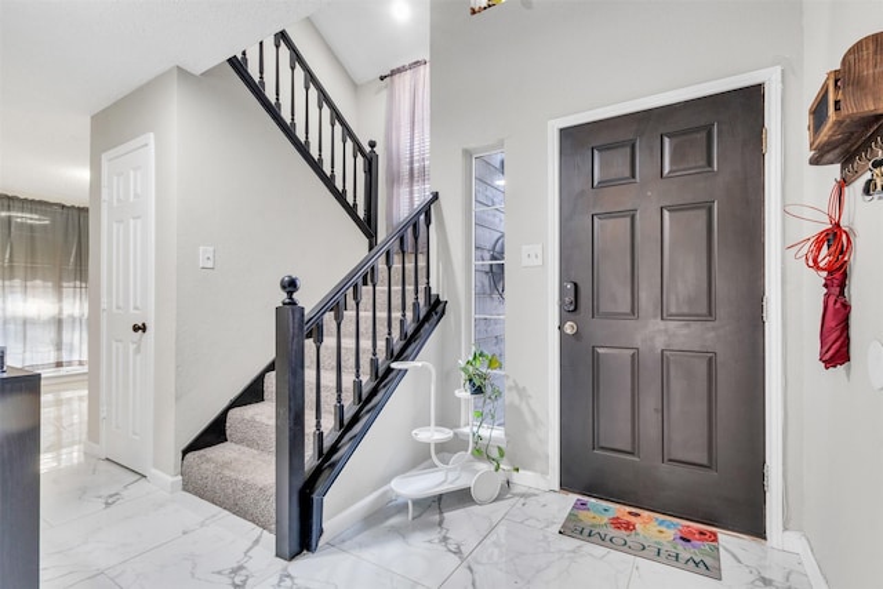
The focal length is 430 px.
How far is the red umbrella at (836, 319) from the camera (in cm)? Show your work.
Opposite edges: (836, 271), (835, 368)
Physical span ≈ 29.8 cm
Span in the image = √((836 − 835)² + (368 − 271)²) = 97 px
Distance from the camera = focal length × physical span / span in the image = 430 × 29.8 / 97 = 132.1 cm
